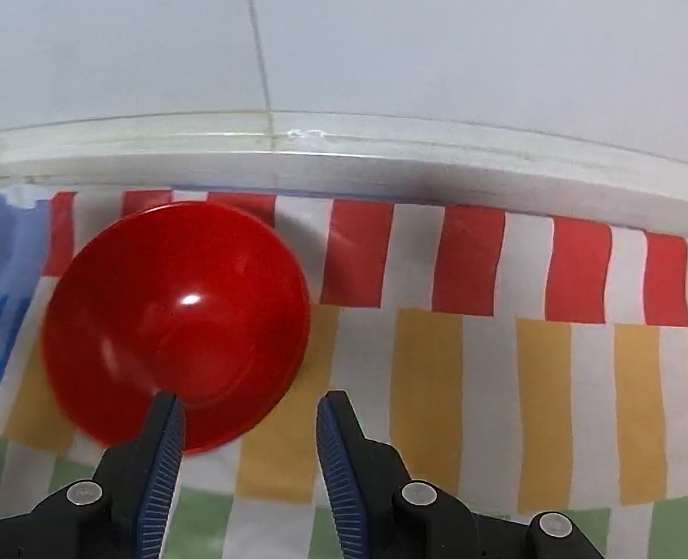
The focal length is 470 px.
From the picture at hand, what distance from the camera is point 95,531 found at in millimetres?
64

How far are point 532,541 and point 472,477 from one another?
15.0cm

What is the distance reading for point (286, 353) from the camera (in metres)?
0.186

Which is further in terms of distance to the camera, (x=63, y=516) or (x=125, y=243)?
(x=125, y=243)

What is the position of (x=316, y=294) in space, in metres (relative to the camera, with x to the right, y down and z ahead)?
(-0.015, 0.008, 0.254)

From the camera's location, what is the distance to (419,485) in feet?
0.270

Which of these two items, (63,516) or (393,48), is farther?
(393,48)

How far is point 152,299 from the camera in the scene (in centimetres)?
22.0

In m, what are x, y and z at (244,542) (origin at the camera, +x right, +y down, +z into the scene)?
(-0.041, 0.122, 0.191)

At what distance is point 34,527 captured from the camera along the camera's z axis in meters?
0.057

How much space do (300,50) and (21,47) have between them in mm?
157

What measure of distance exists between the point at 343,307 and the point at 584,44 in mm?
187

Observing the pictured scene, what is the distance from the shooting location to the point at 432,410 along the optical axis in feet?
0.741

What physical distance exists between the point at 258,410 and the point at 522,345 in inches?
5.92

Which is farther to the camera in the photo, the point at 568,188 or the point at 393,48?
the point at 568,188

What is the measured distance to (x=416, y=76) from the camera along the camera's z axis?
0.722 ft

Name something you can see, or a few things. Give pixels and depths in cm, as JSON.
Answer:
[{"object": "red bowl", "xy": [178, 325], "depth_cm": 22.4}, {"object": "striped cloth", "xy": [588, 402], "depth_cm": 22.7}]

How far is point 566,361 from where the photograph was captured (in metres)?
0.239
